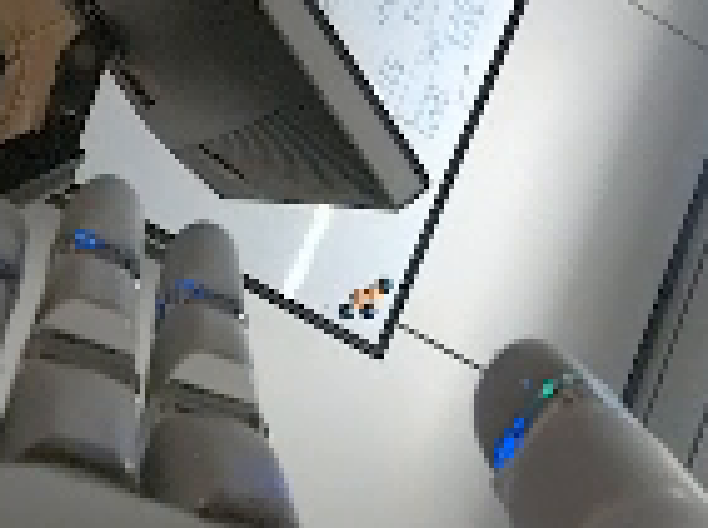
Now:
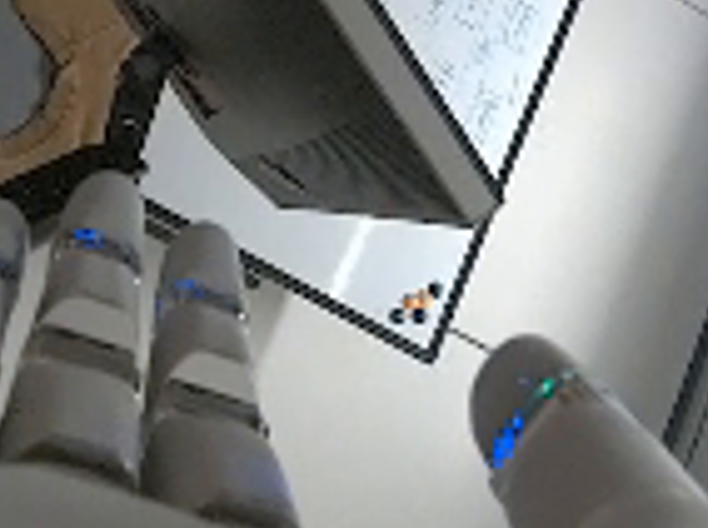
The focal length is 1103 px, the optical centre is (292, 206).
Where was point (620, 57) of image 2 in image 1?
[567, 54]
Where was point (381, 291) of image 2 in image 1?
[331, 286]
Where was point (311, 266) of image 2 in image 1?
[262, 260]
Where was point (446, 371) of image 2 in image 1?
[397, 366]
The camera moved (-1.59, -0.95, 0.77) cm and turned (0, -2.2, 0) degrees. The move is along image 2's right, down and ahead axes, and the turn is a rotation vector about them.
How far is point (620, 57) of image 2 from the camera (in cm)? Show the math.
In image 1: (567, 54)
Lens distortion: small, but non-square pixels can throw off triangulation
Estimated depth ≈ 254.7 cm
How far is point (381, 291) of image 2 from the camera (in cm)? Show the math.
In image 1: (331, 286)
Lens distortion: small
With the camera's turn undone = (331, 286) rotated by (0, 2.2, 0) degrees = (373, 286)
Parallax in x = 373 - 381 = -8 px, too small to triangulate
Estimated depth ≈ 209.7 cm
